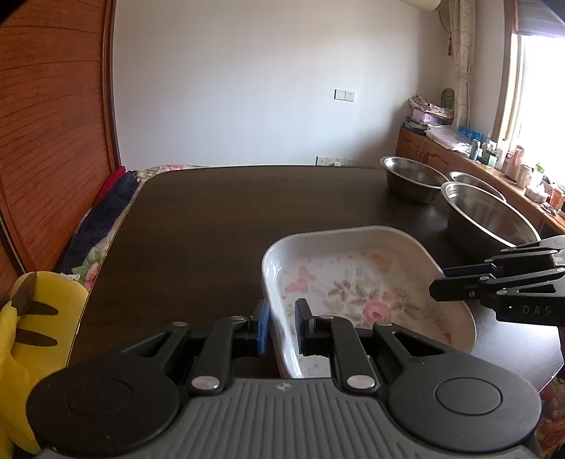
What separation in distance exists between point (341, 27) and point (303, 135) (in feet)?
3.096

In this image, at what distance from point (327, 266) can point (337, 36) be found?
2.018 metres

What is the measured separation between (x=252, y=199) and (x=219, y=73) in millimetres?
1697

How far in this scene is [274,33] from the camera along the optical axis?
55.13 inches

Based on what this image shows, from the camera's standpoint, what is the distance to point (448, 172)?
4.900 ft

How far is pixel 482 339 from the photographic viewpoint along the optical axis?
19.7 centimetres

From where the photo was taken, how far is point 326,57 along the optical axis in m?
1.549

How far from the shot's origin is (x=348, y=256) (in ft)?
0.741

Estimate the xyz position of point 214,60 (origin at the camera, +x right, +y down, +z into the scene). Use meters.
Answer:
(-0.491, -1.306, 1.462)

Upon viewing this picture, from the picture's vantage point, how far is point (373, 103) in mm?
1799

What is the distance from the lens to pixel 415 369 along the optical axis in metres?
0.063

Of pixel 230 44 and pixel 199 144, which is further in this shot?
pixel 199 144

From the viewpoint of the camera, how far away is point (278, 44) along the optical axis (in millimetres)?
1459

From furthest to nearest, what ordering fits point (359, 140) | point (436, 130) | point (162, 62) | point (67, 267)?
point (359, 140) → point (436, 130) → point (162, 62) → point (67, 267)

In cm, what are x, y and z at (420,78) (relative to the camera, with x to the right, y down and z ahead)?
(112.8, -142.2, 166.8)

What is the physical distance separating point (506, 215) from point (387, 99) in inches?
76.18

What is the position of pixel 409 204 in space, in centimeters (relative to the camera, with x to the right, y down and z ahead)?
(19.6, -7.0, 38.5)

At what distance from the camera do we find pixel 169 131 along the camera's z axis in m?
1.707

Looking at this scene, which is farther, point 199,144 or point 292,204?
point 199,144

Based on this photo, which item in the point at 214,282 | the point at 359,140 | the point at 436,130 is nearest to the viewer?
the point at 214,282

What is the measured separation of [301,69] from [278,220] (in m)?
1.794

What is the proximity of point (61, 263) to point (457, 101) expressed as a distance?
2.441m

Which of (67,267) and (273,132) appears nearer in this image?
(67,267)
